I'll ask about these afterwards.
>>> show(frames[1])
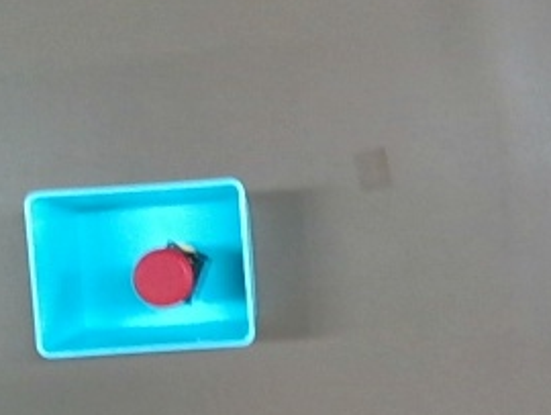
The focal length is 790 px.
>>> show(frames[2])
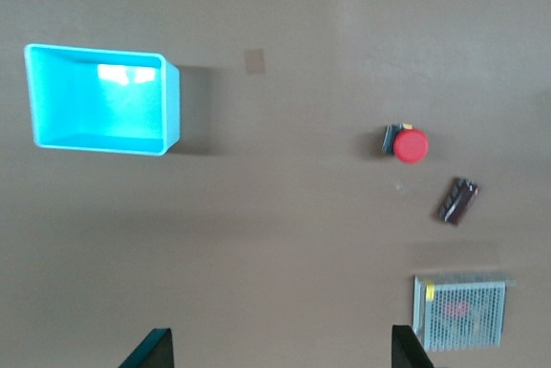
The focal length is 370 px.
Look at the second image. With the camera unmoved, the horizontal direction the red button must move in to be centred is left.
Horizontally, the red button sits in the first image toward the left.
